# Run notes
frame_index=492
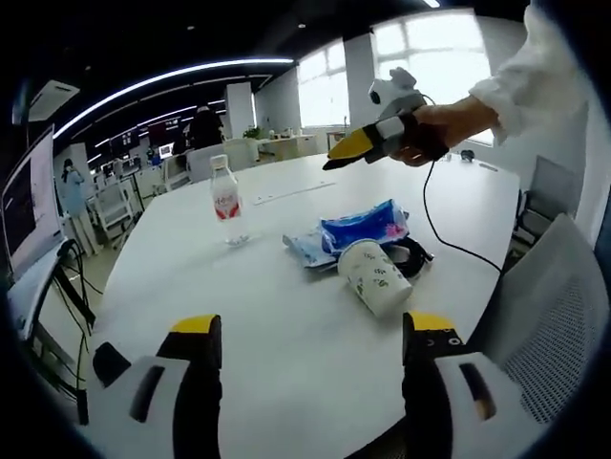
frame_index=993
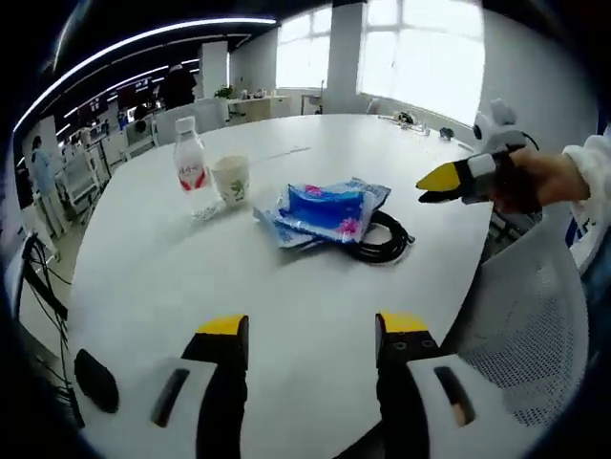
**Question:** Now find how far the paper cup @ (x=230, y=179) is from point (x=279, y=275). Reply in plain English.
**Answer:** The estimated distance from the paper cup @ (x=230, y=179) to point (x=279, y=275) is 180 millimetres.

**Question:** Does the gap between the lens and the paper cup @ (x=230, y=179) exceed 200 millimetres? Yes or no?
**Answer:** Yes

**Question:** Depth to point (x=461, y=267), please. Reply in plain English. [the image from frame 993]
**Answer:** Point (x=461, y=267) has a depth from the camera of 260 millimetres.

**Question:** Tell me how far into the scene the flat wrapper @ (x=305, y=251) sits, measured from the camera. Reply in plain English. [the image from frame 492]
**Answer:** The z-distance from the camera to the flat wrapper @ (x=305, y=251) is 319 millimetres.

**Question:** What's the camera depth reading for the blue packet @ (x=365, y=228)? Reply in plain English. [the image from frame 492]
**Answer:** The estimated depth of the blue packet @ (x=365, y=228) from the camera is 318 millimetres.

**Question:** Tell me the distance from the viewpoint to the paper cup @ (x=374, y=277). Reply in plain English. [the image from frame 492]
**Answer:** The distance from the camera to the paper cup @ (x=374, y=277) comes out to 205 millimetres.

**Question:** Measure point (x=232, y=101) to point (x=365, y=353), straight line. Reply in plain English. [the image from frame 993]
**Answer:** From point (x=232, y=101) to point (x=365, y=353) it is 3718 millimetres.

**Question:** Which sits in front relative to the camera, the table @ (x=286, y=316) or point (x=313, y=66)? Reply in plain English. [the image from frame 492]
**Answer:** The nearer to the camera, of the table @ (x=286, y=316) and point (x=313, y=66), is the table @ (x=286, y=316).

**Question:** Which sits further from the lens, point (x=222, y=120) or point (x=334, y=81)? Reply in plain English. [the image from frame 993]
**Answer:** Ranking point (x=334, y=81) and point (x=222, y=120) by depth, the farther comes out as point (x=334, y=81).

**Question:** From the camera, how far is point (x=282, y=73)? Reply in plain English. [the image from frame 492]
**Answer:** The estimated depth of point (x=282, y=73) from the camera is 4407 millimetres.

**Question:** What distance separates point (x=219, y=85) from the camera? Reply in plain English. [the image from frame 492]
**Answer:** The camera sees point (x=219, y=85) at a depth of 4228 millimetres.

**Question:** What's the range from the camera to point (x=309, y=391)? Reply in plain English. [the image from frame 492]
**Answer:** The camera is separated from point (x=309, y=391) by 145 millimetres.

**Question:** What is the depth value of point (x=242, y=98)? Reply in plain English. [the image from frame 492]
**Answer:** Point (x=242, y=98) lies at roughly 4744 millimetres from the camera.

